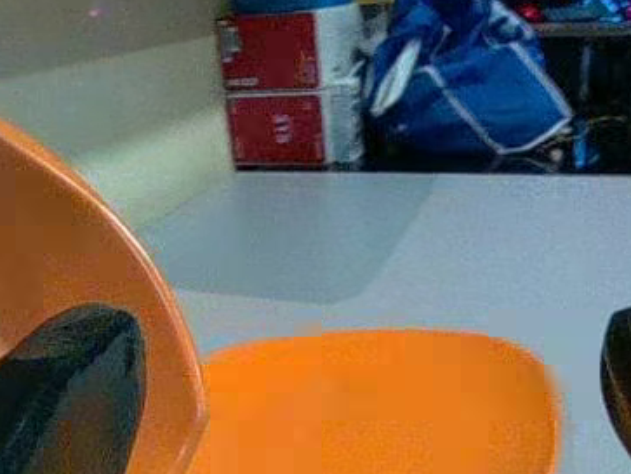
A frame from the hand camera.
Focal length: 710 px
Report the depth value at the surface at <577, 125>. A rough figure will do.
It's 109 centimetres away.
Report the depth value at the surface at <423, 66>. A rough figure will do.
It's 95 centimetres away.
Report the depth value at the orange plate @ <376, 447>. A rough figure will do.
It's 37 centimetres away.
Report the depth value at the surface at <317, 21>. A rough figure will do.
It's 93 centimetres away.
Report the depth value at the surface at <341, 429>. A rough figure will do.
It's 39 centimetres away.
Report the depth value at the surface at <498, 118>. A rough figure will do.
It's 94 centimetres away.
